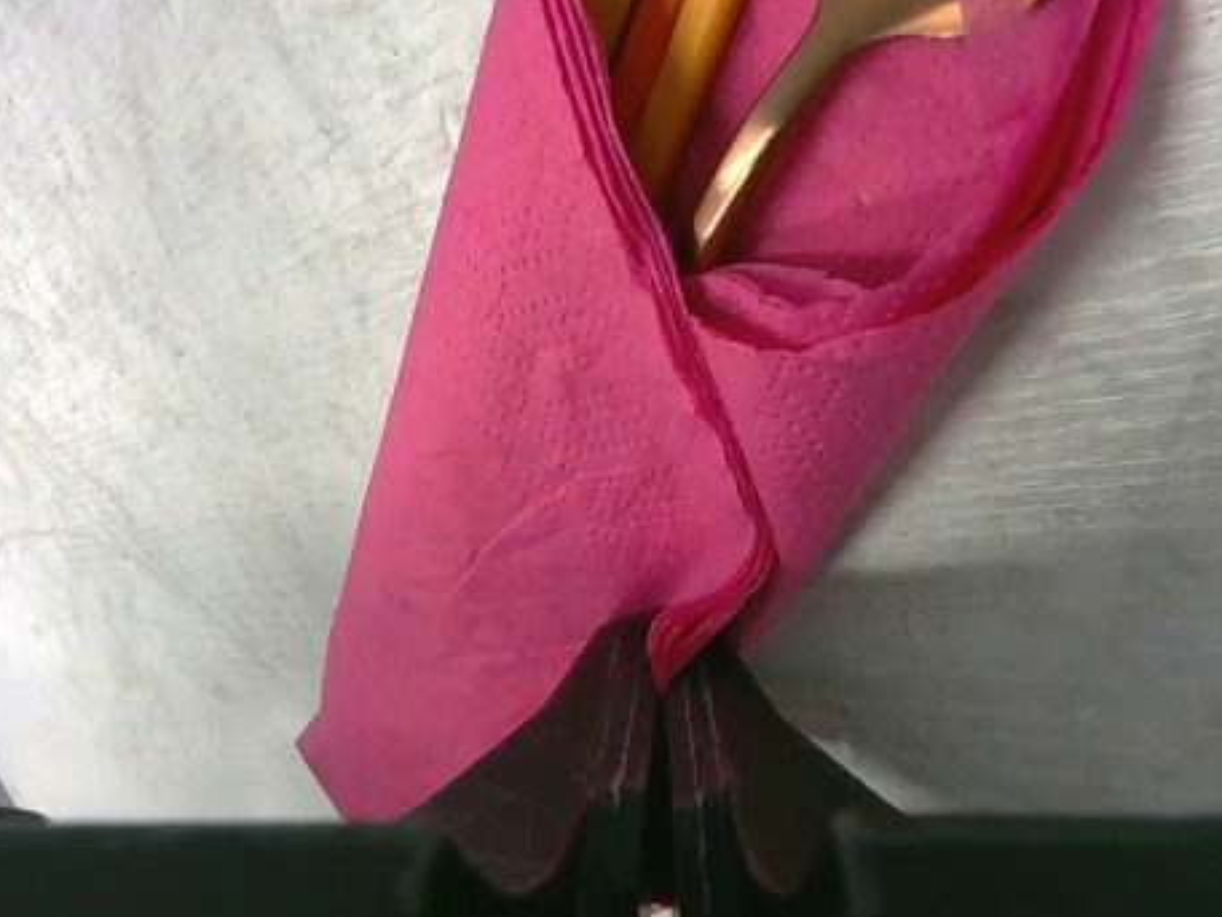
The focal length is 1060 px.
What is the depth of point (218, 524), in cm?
24.8
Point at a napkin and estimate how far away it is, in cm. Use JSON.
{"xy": [623, 438], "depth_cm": 12.3}
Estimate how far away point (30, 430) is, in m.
0.311
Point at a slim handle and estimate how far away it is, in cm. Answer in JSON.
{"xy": [813, 63], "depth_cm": 9.5}
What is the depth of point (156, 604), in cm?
30.3
